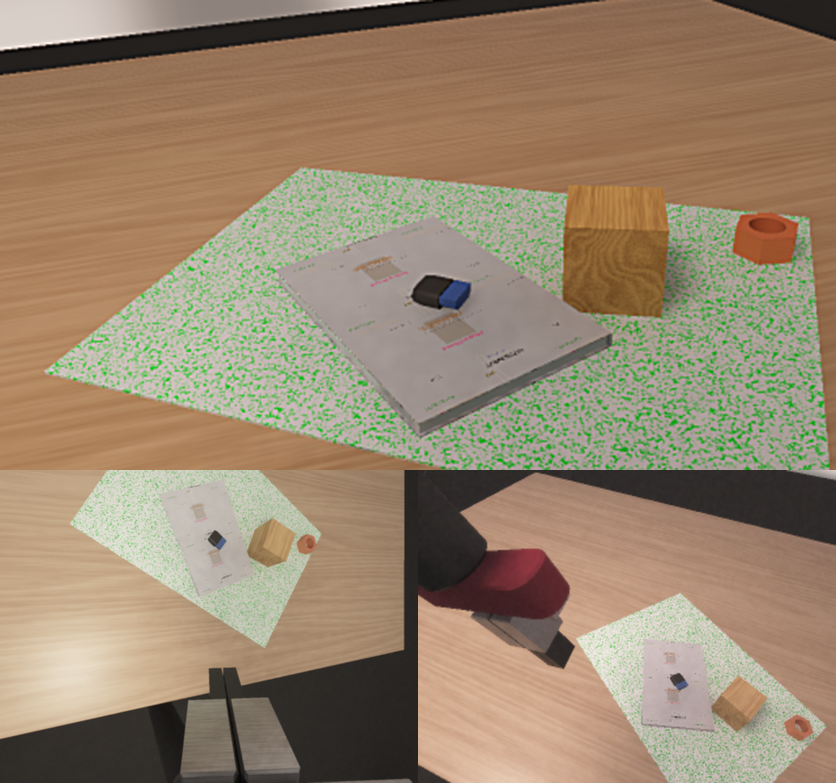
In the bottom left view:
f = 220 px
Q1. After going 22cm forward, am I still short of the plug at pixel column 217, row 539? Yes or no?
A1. Yes

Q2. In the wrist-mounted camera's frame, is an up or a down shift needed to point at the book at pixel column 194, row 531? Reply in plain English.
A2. In this camera frame, the fingers aim at the book at pixel column 194, row 531 once they move up.

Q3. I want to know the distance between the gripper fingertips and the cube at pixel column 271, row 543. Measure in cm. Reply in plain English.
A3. The cube at pixel column 271, row 543 lies roughly 35.6cm from the fingertips.

